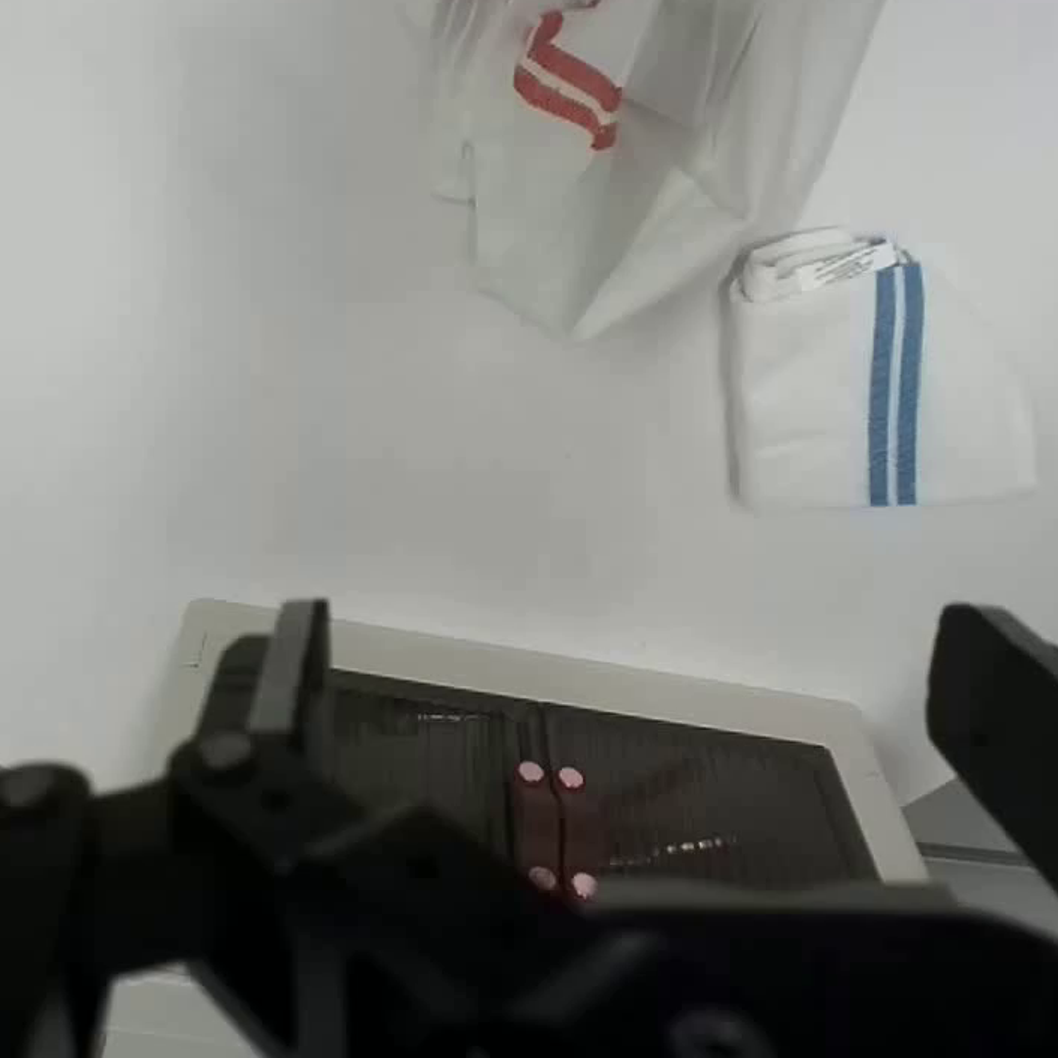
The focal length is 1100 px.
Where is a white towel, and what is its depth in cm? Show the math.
Location: (880, 408)
Edge pixels: (730, 369), (1007, 366)
Size in pixels = √((1007 − 730)² + (369 − 366)²) = 277 px
Actual size ≈ 15.0 cm
Distance = focal length × actual size ÷ size in pixels = 1100 × 15.0 ÷ 277 = 59.6 cm
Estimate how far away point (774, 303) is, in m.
0.57
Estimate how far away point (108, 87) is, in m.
0.56
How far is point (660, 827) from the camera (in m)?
0.66
